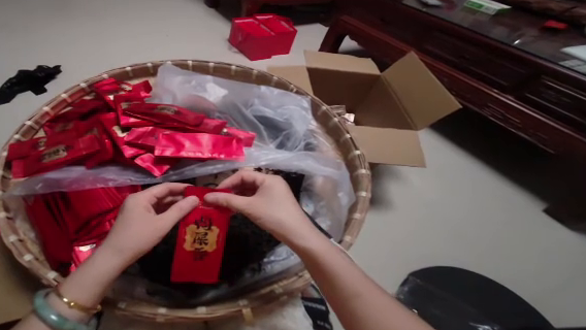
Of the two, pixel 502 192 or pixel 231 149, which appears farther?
pixel 502 192

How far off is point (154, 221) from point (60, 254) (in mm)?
274

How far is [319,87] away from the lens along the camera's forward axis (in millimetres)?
1762

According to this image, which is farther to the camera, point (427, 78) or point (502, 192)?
point (502, 192)

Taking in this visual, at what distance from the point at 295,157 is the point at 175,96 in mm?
261

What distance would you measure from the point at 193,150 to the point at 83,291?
27.2cm

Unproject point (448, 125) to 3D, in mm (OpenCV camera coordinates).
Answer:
(601, -227, 1455)

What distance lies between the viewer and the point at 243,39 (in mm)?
1582

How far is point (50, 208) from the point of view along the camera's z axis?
18.50 inches

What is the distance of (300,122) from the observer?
2.170 ft

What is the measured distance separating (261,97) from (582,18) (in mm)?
1481

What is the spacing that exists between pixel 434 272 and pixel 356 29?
1281 mm

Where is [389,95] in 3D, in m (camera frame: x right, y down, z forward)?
(0.339, -0.333, 1.219)

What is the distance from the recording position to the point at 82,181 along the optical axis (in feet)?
1.551

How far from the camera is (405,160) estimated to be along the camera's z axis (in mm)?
1000

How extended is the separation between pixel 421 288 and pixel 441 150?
0.683 meters

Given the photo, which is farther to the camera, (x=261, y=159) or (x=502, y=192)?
(x=502, y=192)

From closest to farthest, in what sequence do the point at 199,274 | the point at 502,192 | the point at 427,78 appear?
the point at 199,274 → the point at 427,78 → the point at 502,192

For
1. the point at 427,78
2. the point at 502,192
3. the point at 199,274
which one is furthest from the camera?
the point at 502,192

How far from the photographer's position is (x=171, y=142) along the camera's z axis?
0.510 meters

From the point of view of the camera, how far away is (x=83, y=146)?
0.496m

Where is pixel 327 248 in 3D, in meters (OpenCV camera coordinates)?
(0.029, 0.104, 0.371)

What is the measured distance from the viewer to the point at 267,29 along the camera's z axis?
5.122 feet
